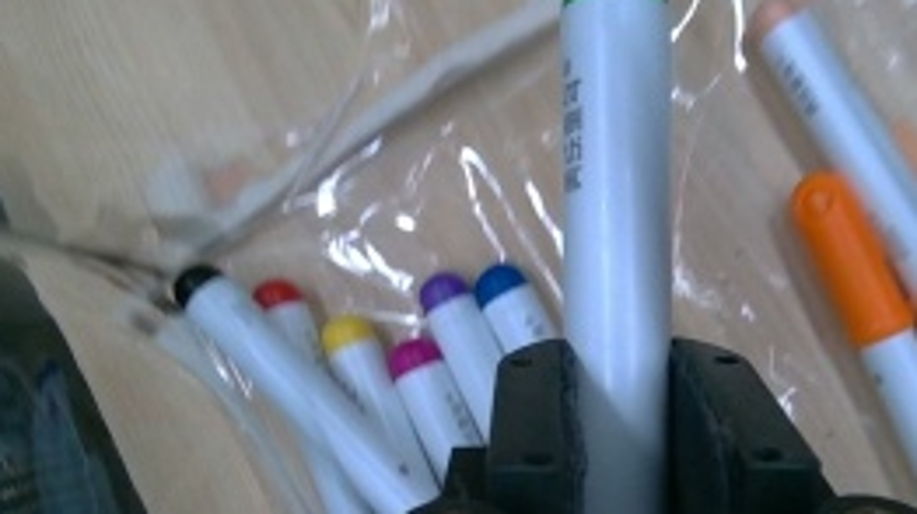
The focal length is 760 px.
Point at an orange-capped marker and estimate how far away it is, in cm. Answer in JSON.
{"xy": [827, 218], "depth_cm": 19.7}
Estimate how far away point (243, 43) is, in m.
0.229
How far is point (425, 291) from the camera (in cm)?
20.9
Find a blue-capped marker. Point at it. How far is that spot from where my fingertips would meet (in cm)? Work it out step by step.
Where the fingertips would meet: pixel (611, 394), depth ≈ 11.2 cm
Blue-capped marker: pixel (509, 302), depth ≈ 20.2 cm
Ahead = object depth - fingertip depth = 20.2 - 11.2 = 9.0 cm
Right of the fingertips ≈ -2.0 cm
Down from the fingertips ≈ -1.9 cm
Distance = √(ahead² + right² + down²) = √(9.0² + (-2.0)² + (-1.9)²) = 9.4 cm
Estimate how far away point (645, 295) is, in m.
0.106
